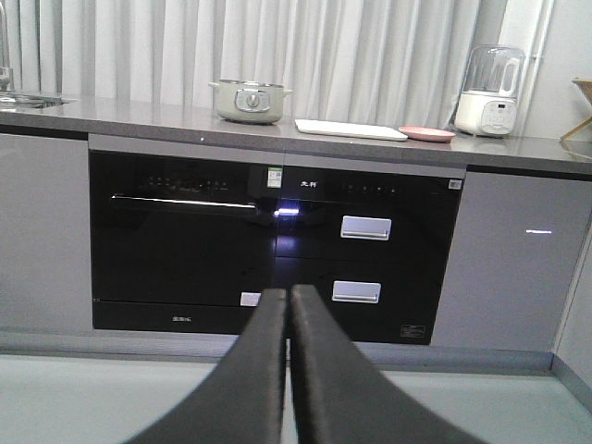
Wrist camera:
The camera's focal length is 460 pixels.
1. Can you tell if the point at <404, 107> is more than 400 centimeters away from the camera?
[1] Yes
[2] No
[2]
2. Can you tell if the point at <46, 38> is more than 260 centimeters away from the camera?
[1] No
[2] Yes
[1]
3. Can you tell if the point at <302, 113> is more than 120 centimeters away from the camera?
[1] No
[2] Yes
[2]
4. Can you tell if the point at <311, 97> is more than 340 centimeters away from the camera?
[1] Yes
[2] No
[2]
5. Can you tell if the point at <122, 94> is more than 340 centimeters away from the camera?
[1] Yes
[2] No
[2]
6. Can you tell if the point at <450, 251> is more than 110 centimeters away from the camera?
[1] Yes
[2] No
[1]
